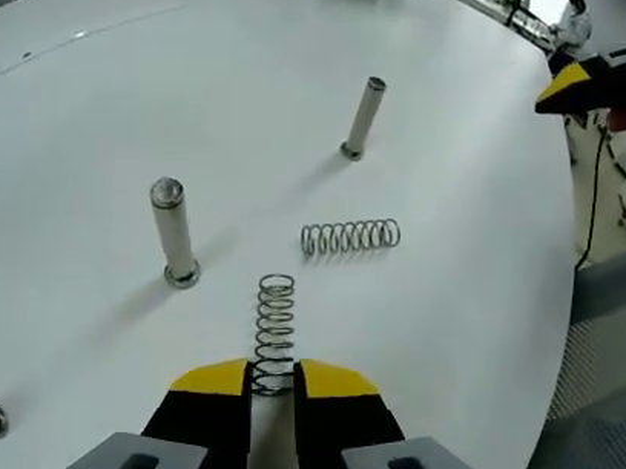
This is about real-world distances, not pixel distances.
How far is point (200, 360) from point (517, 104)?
20.45 inches

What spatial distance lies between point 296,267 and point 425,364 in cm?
8.1

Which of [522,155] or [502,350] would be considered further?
[522,155]

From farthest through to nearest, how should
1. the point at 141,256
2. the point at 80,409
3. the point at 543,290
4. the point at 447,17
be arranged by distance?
the point at 447,17 > the point at 543,290 > the point at 141,256 > the point at 80,409

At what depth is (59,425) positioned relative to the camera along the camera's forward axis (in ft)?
0.28

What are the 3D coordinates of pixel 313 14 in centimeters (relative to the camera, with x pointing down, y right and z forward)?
(-33.7, 0.9, 41.9)

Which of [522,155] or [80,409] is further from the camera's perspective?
[522,155]

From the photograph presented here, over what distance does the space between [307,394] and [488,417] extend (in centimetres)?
11.6

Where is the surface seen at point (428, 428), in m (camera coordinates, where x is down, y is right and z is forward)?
(0.090, 0.056, 0.125)

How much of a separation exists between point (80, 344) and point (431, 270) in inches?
7.22

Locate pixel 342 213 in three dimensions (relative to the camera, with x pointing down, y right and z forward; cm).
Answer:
(-1.2, 1.7, 18.7)

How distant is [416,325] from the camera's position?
15.5 centimetres

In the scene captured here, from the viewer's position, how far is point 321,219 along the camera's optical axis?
0.595 feet

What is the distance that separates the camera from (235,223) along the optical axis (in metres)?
0.17

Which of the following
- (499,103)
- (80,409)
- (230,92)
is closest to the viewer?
(80,409)

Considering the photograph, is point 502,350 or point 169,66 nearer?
point 502,350

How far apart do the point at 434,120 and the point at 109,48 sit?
349mm

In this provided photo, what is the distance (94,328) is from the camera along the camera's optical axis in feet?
0.38

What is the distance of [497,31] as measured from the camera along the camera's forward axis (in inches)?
35.98

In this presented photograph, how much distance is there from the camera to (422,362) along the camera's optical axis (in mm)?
144

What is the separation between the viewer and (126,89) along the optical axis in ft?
0.71

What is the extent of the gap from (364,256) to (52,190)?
18.7 cm

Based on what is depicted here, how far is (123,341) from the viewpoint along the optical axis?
0.386 feet
